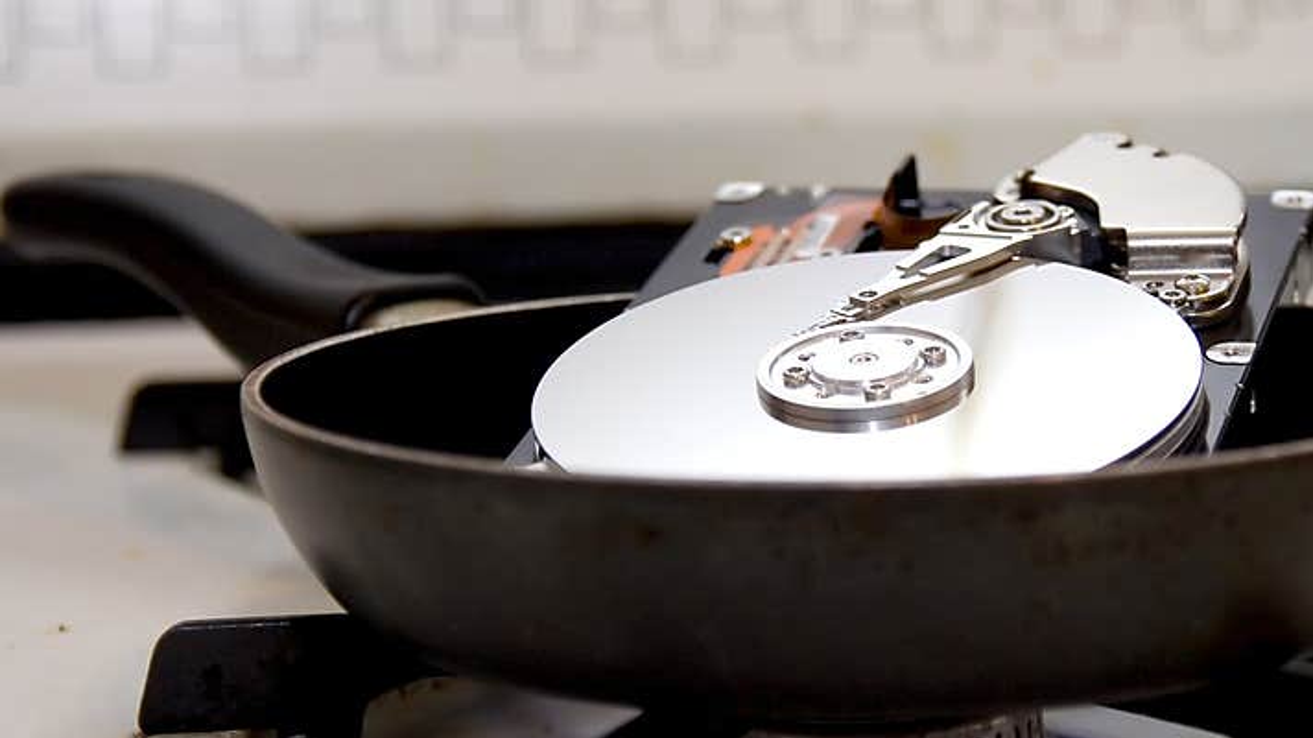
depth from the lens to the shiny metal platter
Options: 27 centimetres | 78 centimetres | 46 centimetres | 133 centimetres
46 centimetres
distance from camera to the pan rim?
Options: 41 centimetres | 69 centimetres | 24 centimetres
41 centimetres
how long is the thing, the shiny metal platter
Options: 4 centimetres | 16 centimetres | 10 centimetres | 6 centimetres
10 centimetres
